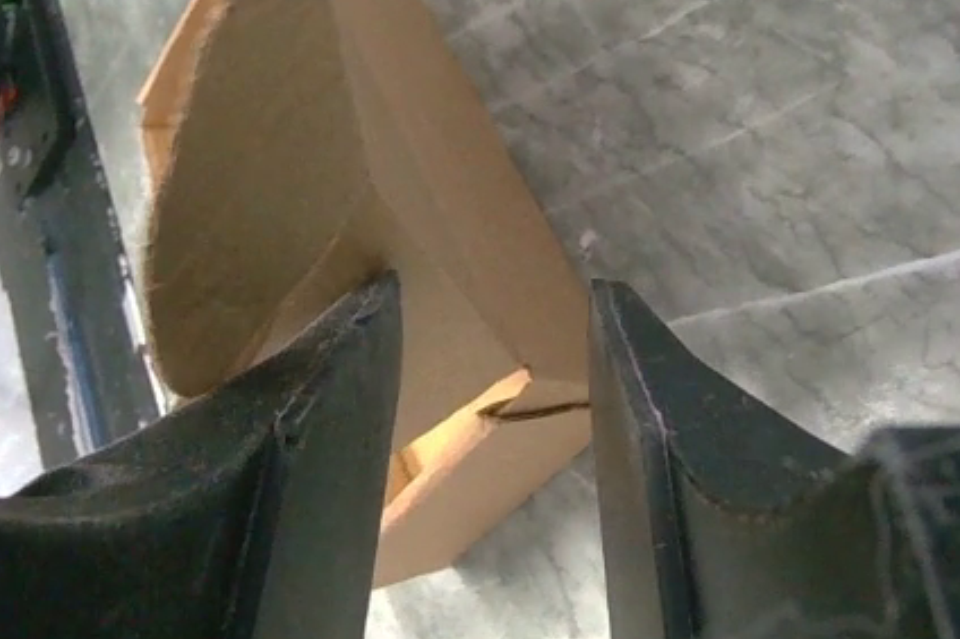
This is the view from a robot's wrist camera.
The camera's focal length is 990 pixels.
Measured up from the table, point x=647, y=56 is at 0.000 m.
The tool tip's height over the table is 0.095 m.
